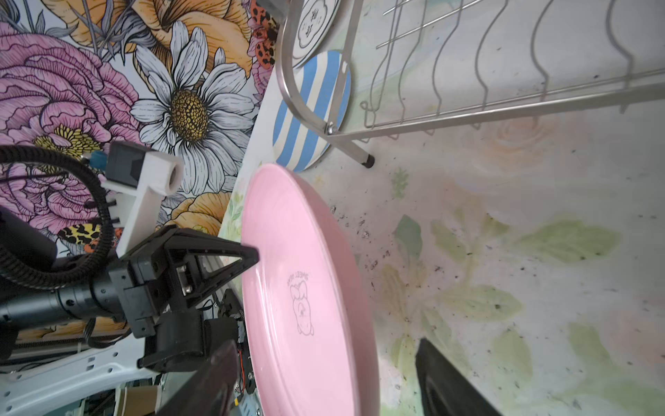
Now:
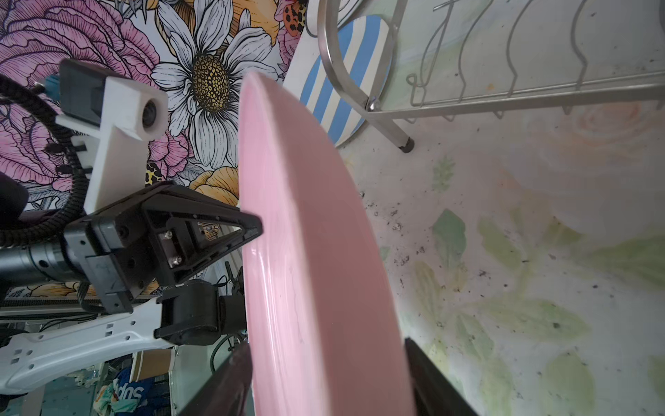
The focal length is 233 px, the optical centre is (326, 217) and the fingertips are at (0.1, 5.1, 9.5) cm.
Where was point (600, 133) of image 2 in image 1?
[512, 142]
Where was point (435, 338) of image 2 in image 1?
[404, 333]
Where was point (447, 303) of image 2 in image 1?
[411, 299]
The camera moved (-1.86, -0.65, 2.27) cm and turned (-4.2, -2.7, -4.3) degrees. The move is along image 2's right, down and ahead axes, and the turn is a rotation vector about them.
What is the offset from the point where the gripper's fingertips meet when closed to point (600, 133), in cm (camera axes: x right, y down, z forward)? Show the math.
Match in image 1: (512, 142)
Lens distortion: small
Corrected for the turn = (512, 142) rotated by (4.2, 2.7, 4.3) degrees = (542, 135)
Disparity in x = 542 - 600 = -58 px
Pixels from centre = 542 - 326 = 216 px
Depth = (focal length * move right - pixels from centre * move ahead) / disparity = (233 * (-1.86) - 216 * 2.27) / (-58) = (-433.38 - 490.32) / (-58) = -923.7 / (-58) = 15.9 cm
Right of the camera ≈ 18.7 cm
Down from the camera ≈ -5.4 cm
Offset = (right, down, depth) - fingertips = (18.7, -5.4, 15.9) - (0.1, 5.1, 9.5) = (18.6, -10.5, 6.4) cm
Is that point where the fingertips would close? no
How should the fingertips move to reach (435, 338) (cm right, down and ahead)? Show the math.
Match in image 1: (404, 333)
Lens distortion: small
Corrected for the turn = (404, 333) rotated by (4.2, 2.7, 4.3) degrees = (405, 320)
Disparity in x = 405 - 435 = -30 px
Pixels from centre = 405 - 326 = 79 px
Depth = (focal length * move right - pixels from centre * move ahead) / disparity = (233 * (-1.86) - 79 * 2.27) / (-30) = (-433.38 - 179.33) / (-30) = -612.71 / (-30) = 20.4 cm
Right of the camera ≈ 9.6 cm
Down from the camera ≈ 9.9 cm
Offset = (right, down, depth) - fingertips = (9.6, 9.9, 20.4) - (0.1, 5.1, 9.5) = (9.5, 4.8, 10.9) cm
Is that point where the fingertips would close? no
